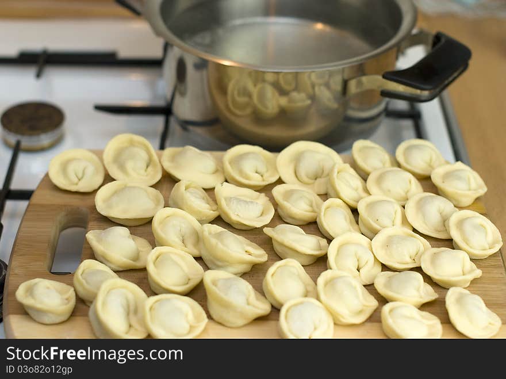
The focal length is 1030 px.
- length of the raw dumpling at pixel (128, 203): 0.049 m.
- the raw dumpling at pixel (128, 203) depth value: 0.735 m.
